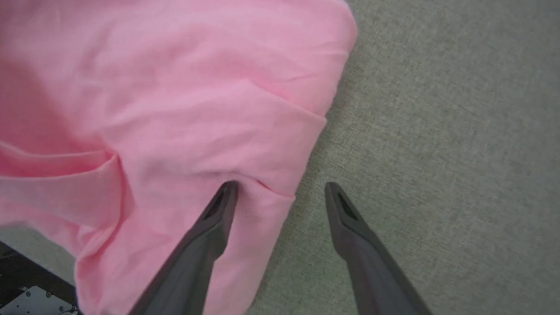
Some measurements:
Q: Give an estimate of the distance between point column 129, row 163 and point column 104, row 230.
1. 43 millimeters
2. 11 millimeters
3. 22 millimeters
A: 1
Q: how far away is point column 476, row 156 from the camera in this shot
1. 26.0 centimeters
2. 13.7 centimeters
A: 2
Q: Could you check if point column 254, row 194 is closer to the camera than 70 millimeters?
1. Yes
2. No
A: 2
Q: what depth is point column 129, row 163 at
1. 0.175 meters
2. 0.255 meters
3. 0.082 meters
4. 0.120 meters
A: 4
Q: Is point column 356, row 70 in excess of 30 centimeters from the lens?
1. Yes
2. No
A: 2
